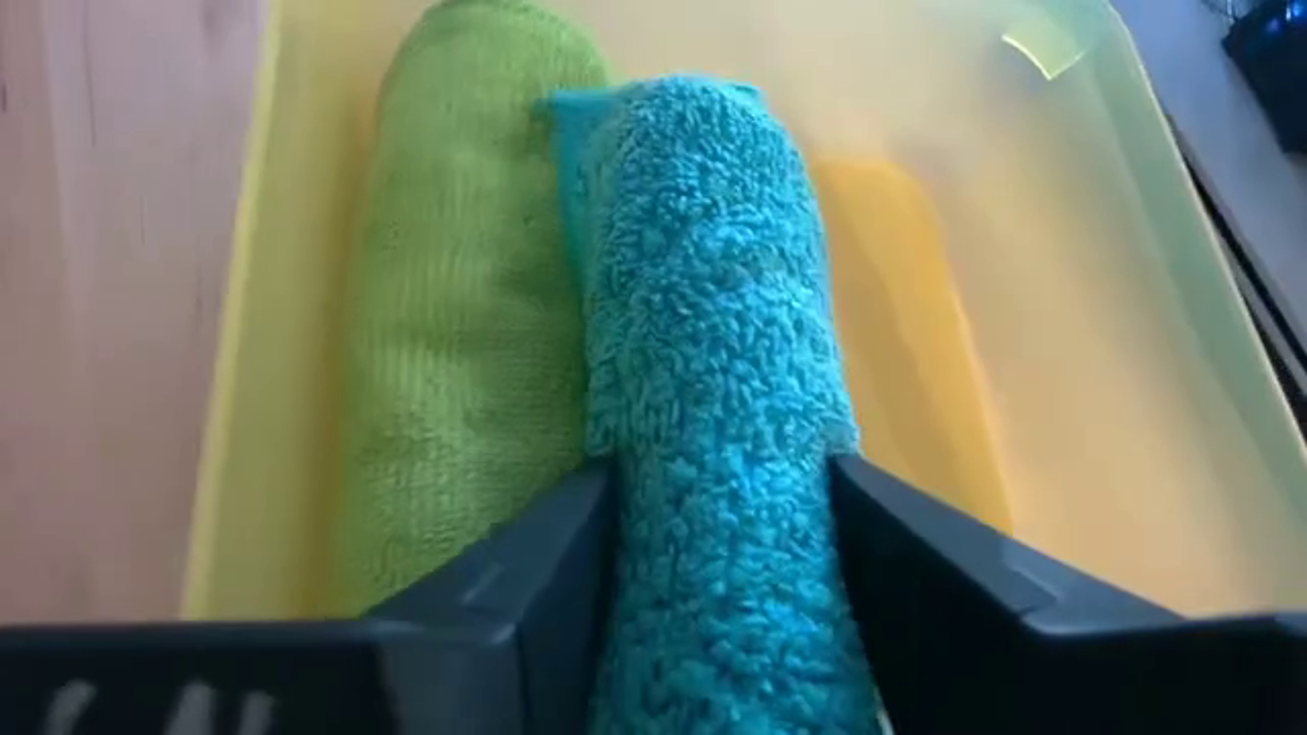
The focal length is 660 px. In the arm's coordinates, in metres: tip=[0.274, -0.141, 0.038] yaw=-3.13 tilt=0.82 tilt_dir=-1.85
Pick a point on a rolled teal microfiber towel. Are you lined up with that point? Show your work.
Rolled teal microfiber towel: pixel (705, 348)
Going straight down, the gripper lands at: (722, 482)
Offset right in the image ~ -0.009 m
Offset up in the image ~ 0.015 m
Image right, in the arm's axes = (cos(yaw), sin(yaw)) = (cos(-3.13), sin(-3.13)) = (-1.000, -0.012)
Image up, in the arm's axes = (-sin(yaw), cos(yaw)) = (0.012, -1.000)
Move = offset right * image right + offset up * image up = -0.009 * (-1.000, -0.012) + 0.015 * (0.012, -1.000) = (0.009, -0.015) m
Target = tip + move = (0.274, -0.141) + (0.009, -0.015) = (0.283, -0.156) m
Distance to move = sqrt(0.009**2 + (-0.015)**2) = 0.017 m
Lined up (within 0.02 m)? 0.017 < 0.02, so yes
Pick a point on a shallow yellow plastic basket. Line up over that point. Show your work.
Shallow yellow plastic basket: pixel (1103, 307)
Going straight down, the gripper lands at: (722, 482)
Offset right in the image ~ 0.170 m
Offset up in the image ~ 0.087 m
Image right, in the arm's axes = (cos(yaw), sin(yaw)) = (cos(-3.13), sin(-3.13)) = (-1.000, -0.012)
Image up, in the arm's axes = (-sin(yaw), cos(yaw)) = (0.012, -1.000)
Move = offset right * image right + offset up * image up = 0.170 * (-1.000, -0.012) + 0.087 * (0.012, -1.000) = (-0.169, -0.089) m
Target = tip + move = (0.274, -0.141) + (-0.169, -0.089) = (0.105, -0.230) m
Distance to move = sqrt((-0.169)**2 + (-0.089)**2) = 0.191 m
Lined up already (within 0.02 m)? 0.191 >= 0.02, so no
